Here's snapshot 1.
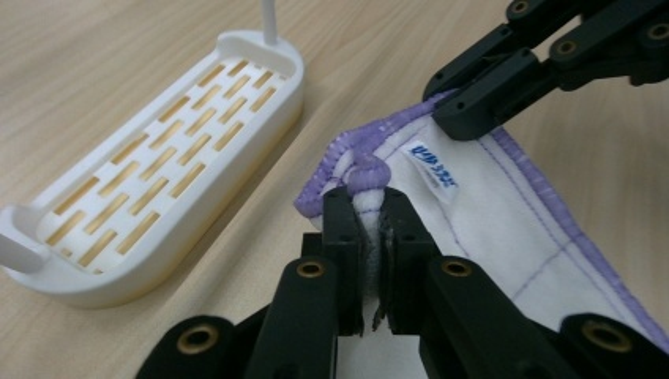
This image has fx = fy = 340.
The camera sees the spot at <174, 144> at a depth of 16.9 centimeters.
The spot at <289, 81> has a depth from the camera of 18.2 centimeters.
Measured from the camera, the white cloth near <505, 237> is 10.1 centimeters away.
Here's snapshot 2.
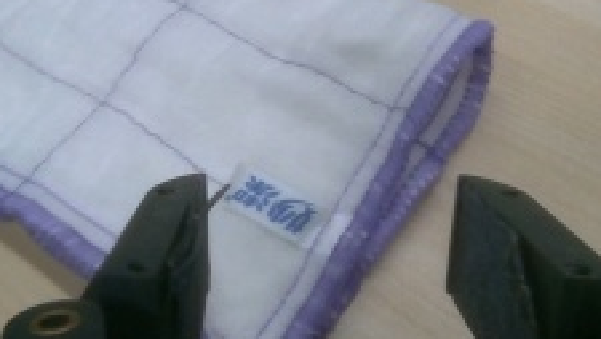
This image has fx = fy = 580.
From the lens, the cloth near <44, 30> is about 20.2 centimeters away.
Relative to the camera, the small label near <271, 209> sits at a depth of 16.0 centimeters.
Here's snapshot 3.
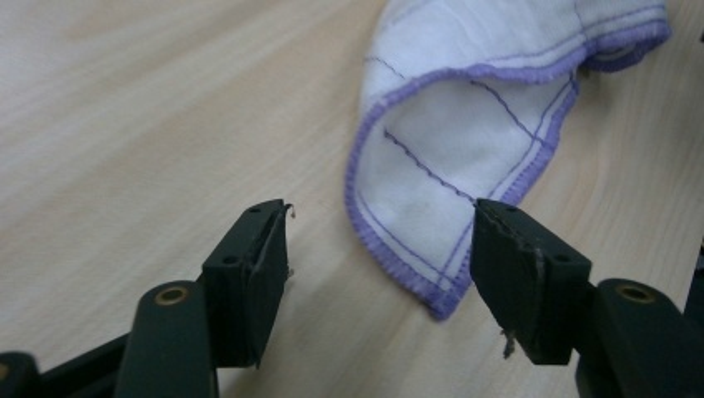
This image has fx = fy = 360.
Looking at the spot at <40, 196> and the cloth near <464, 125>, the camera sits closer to the spot at <40, 196>.
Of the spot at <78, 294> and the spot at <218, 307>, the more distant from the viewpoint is the spot at <78, 294>.
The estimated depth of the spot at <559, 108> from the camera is 16.4 centimeters.
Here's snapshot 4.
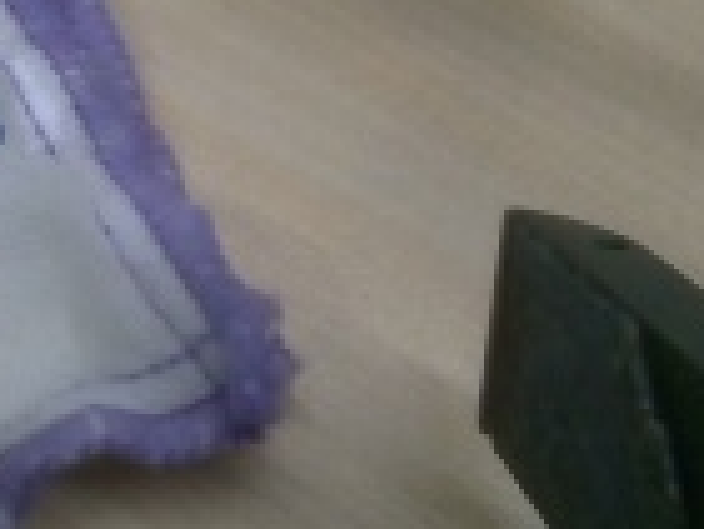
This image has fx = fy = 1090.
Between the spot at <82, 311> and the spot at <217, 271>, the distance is 1.6 centimeters.
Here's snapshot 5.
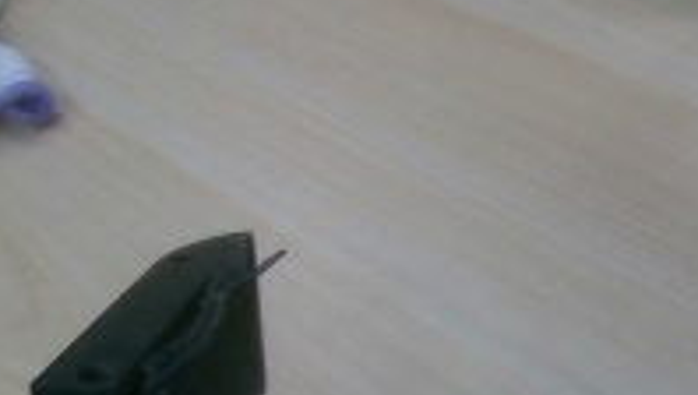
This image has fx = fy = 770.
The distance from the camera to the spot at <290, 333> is 15.9 centimeters.
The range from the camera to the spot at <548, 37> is 19.4 centimeters.
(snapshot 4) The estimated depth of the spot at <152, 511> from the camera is 12.1 centimeters.
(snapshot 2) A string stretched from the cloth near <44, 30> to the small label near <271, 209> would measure 11.1 centimeters.
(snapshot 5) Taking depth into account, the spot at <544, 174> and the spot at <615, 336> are 4.2 centimeters apart.
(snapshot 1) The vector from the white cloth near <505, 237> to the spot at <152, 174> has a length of 14.9 centimeters.
